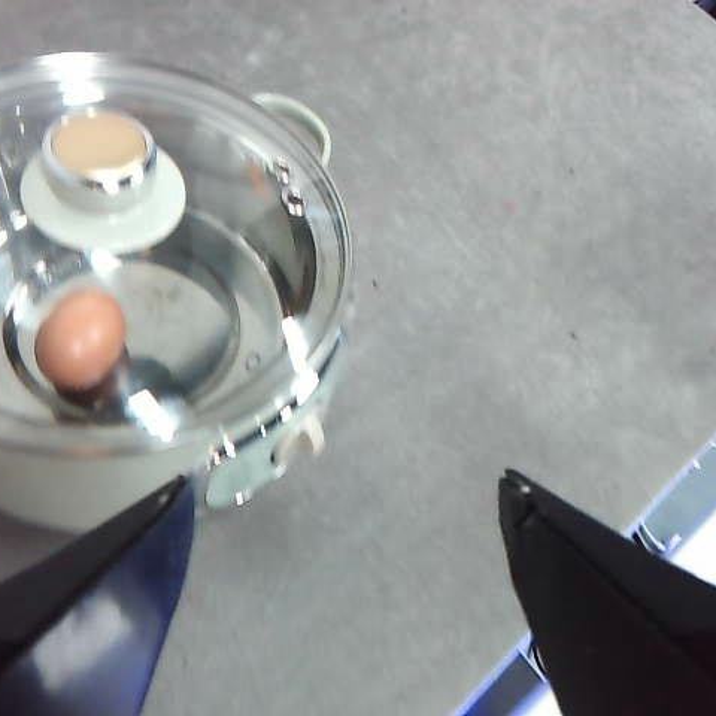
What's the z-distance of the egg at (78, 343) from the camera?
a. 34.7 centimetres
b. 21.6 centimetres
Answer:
a. 34.7 centimetres
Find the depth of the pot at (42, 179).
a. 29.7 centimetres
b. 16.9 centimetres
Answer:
a. 29.7 centimetres
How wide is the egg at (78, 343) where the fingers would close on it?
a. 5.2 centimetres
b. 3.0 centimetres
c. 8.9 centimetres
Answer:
a. 5.2 centimetres
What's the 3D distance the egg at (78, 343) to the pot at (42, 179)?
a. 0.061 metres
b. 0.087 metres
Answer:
b. 0.087 metres
